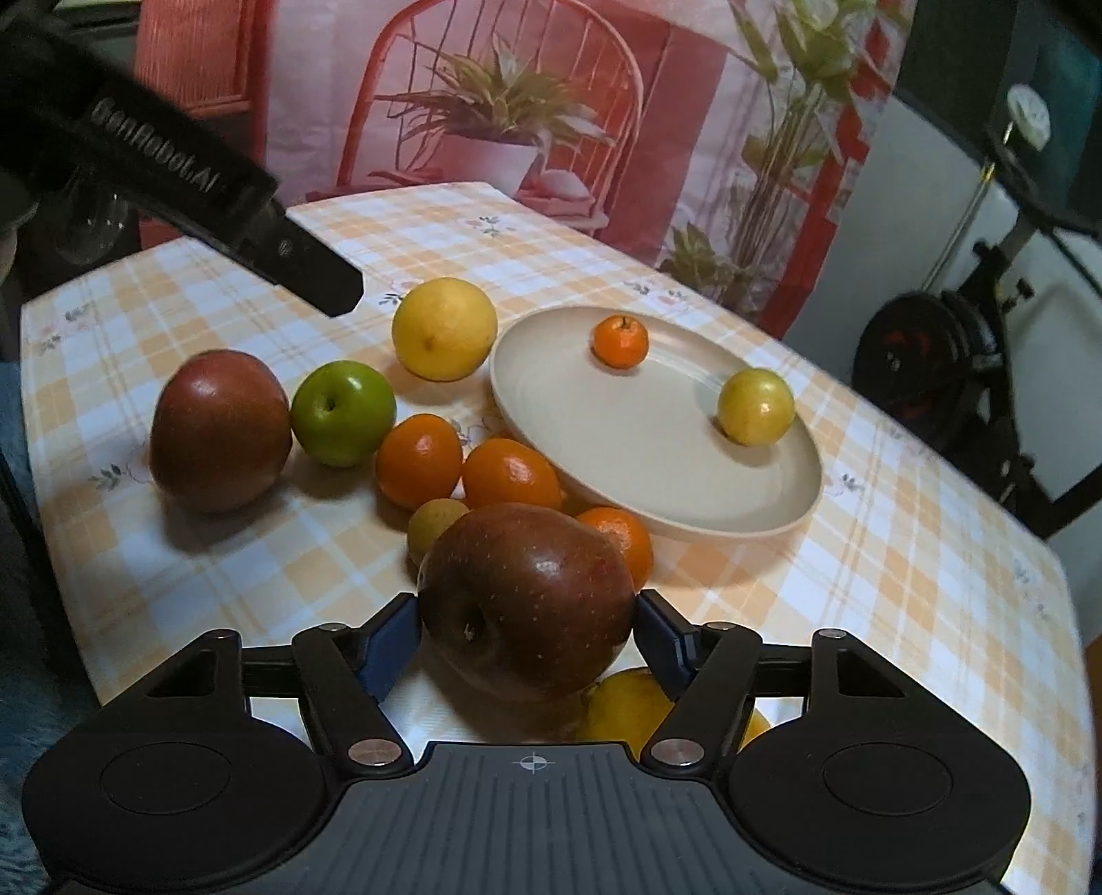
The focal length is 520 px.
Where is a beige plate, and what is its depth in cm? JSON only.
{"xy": [637, 439], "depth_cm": 27.3}
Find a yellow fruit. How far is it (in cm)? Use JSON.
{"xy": [445, 324], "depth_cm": 24.4}
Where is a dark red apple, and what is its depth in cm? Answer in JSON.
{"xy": [525, 597], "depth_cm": 11.5}
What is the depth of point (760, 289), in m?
0.897
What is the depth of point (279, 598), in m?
0.170
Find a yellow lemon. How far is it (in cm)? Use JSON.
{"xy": [625, 706], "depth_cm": 12.4}
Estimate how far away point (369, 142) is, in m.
0.571
